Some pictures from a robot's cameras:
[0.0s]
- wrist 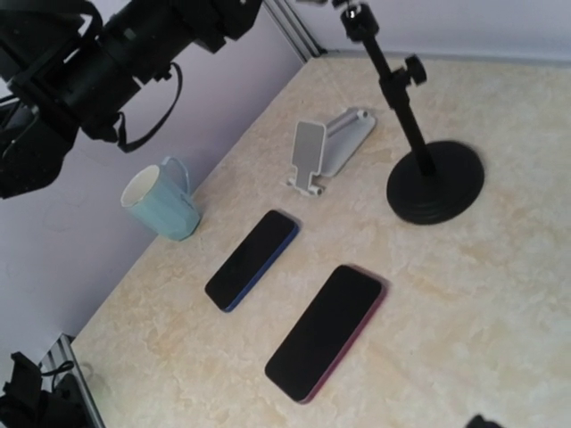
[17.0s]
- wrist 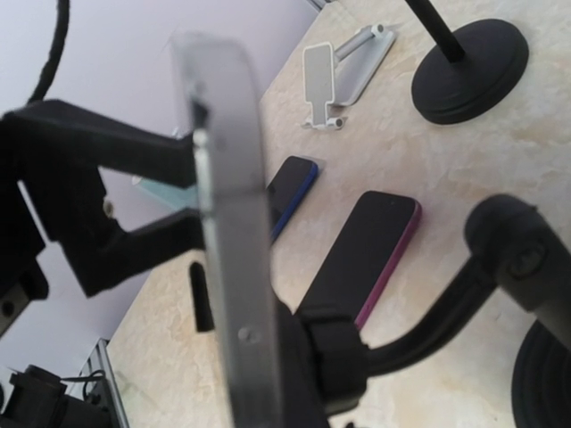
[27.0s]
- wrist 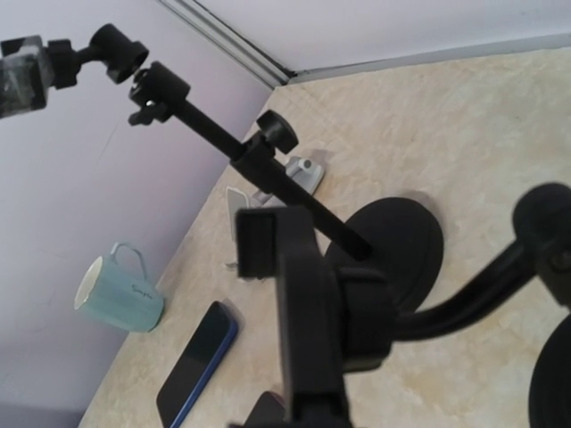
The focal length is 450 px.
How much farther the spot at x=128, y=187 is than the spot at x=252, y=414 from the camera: 0.350 meters.
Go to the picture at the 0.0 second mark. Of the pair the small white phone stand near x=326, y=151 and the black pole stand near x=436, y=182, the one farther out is the small white phone stand.
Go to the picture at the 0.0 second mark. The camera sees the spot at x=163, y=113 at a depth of 0.788 meters.
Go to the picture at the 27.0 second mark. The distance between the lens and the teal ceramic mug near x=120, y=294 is 0.587 meters.
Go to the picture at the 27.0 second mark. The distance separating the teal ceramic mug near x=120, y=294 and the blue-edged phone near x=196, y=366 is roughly 0.178 meters.
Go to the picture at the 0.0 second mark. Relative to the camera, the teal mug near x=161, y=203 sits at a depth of 0.664 meters.
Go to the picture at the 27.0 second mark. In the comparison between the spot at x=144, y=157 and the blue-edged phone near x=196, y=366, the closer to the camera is the blue-edged phone near x=196, y=366.
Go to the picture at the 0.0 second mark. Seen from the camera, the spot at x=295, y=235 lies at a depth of 0.582 meters.
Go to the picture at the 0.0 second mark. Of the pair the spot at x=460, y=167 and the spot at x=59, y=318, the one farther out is the spot at x=59, y=318.
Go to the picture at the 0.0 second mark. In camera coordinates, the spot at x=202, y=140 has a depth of 0.850 meters.
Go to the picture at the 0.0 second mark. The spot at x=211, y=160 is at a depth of 0.873 meters.
